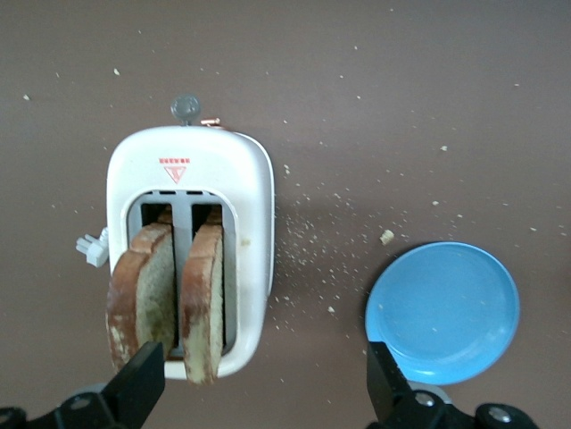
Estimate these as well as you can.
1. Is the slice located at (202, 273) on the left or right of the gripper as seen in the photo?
Left.
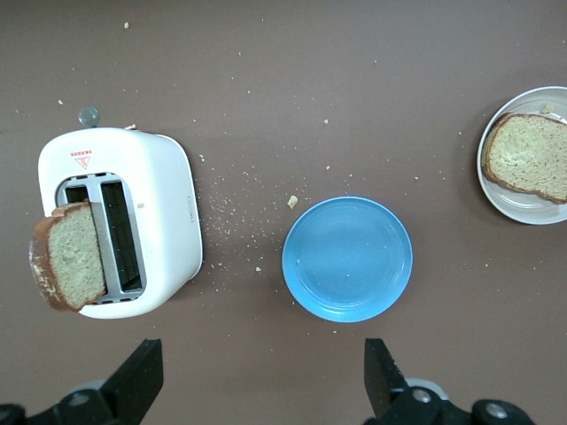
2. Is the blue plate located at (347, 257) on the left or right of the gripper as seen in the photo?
Right.
